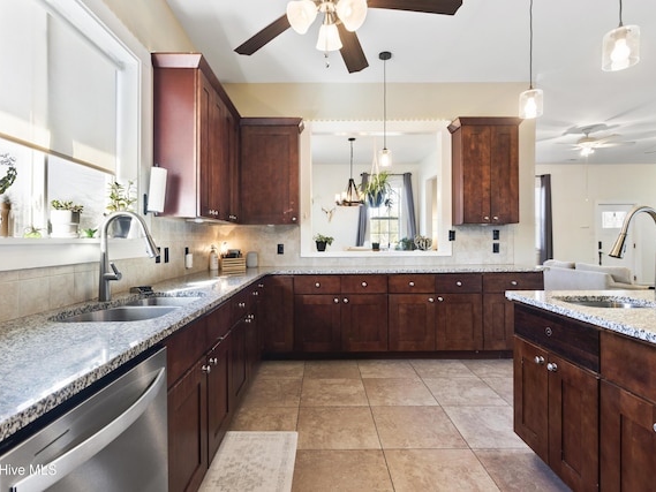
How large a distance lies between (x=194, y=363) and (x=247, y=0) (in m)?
2.69

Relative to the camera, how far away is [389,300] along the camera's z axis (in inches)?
137

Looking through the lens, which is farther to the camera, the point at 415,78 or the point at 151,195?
the point at 415,78

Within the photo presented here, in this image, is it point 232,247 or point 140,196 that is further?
point 232,247

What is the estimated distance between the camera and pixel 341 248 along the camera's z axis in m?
8.42

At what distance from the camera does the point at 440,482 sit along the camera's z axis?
1.78 m

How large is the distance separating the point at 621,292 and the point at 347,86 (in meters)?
3.27

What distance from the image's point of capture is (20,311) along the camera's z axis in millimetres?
1376

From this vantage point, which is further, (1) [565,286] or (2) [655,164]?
(2) [655,164]

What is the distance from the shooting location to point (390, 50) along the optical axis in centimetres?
341

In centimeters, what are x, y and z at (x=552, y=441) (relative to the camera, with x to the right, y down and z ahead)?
(106, 92, 166)

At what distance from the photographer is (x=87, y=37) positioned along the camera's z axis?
1903 millimetres

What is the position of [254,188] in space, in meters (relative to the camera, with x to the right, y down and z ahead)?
(-0.79, -0.62, 3.72)

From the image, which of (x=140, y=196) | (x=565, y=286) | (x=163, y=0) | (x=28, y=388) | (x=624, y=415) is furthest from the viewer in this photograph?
(x=565, y=286)

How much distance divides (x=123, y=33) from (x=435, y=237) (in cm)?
360

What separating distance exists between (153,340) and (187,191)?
1547 mm

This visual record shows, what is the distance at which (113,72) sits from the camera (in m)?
2.17

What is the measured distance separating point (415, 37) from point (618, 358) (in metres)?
3.01

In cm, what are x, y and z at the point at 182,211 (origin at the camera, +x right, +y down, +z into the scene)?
(-103, -24, 245)

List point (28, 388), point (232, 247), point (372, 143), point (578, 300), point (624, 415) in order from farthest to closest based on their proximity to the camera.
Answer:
point (372, 143)
point (232, 247)
point (578, 300)
point (624, 415)
point (28, 388)

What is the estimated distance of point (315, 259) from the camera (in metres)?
4.03

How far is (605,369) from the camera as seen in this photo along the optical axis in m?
1.35

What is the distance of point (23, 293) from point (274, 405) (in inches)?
69.4
